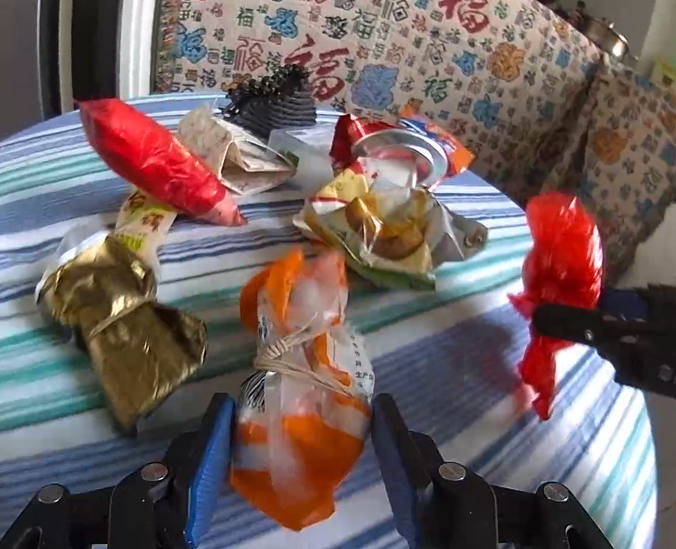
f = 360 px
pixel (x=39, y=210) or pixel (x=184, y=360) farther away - Pixel (x=39, y=210)
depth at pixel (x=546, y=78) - 64.8 centimeters
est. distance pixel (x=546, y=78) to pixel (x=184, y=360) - 91.0 centimeters
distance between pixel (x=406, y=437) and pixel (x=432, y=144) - 18.5 centimeters
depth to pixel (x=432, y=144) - 21.7 centimeters
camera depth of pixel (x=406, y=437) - 8.9 centimeters
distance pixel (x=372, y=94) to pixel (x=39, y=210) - 62.9 centimeters
